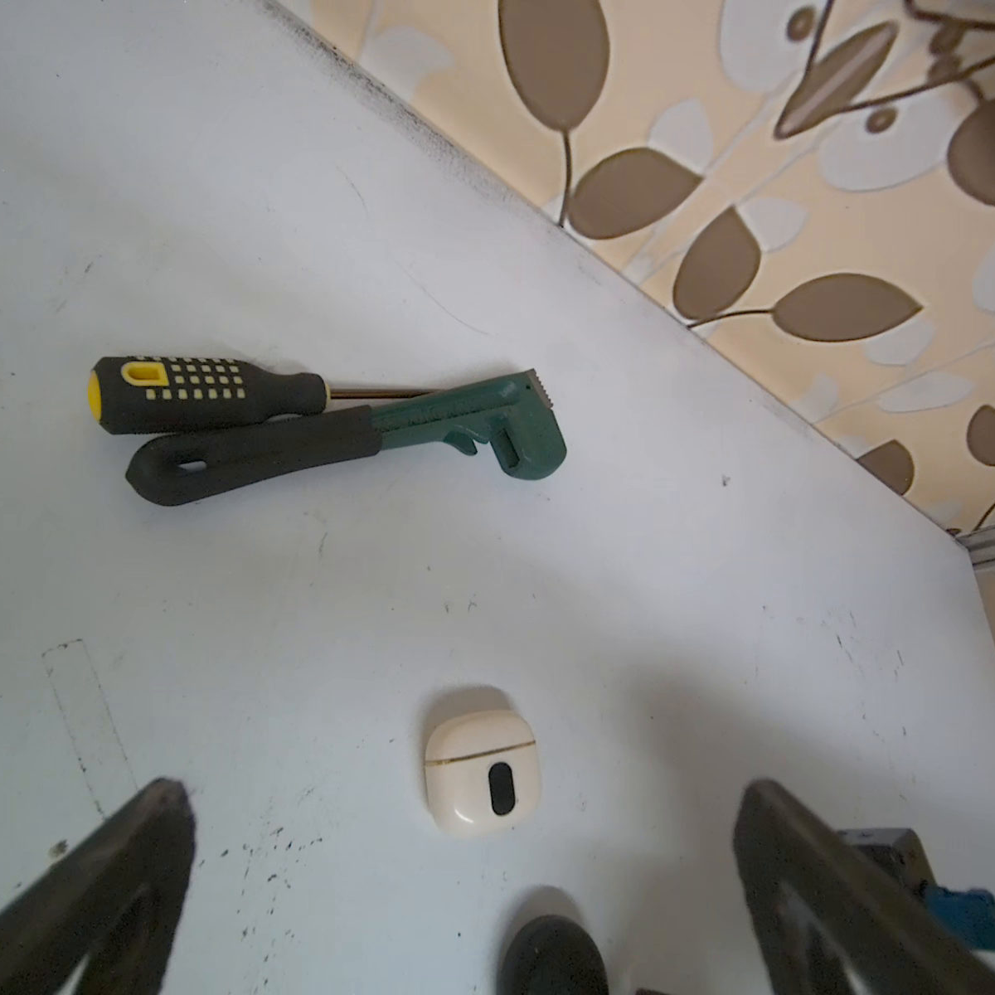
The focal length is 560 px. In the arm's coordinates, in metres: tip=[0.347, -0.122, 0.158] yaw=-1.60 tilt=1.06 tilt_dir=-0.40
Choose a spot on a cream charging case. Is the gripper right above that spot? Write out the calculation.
Cream charging case: pixel (481, 758)
Where the gripper would land: (243, 813)
Error right in the picture ≈ 0.086 m
Error up in the picture ≈ 0.019 m
Picture right, in the arm's axes = (cos(yaw), sin(yaw)) = (cos(-1.60), sin(-1.60)) = (-0.029, -1.000)
Picture up, in the arm's axes = (-sin(yaw), cos(yaw)) = (1.000, -0.029)
Move = error right × picture right + error up × picture up = 0.086 × (-0.029, -1.000) + 0.019 × (1.000, -0.029) = (0.017, -0.087) m
New position = tip + move = (0.347, -0.122) + (0.017, -0.087) = (0.364, -0.209) m
Length of the move = √(0.017² + (-0.087)²) = 0.089 m
Lined up (within 0.02 m)? 0.089 ≥ 0.02, so no
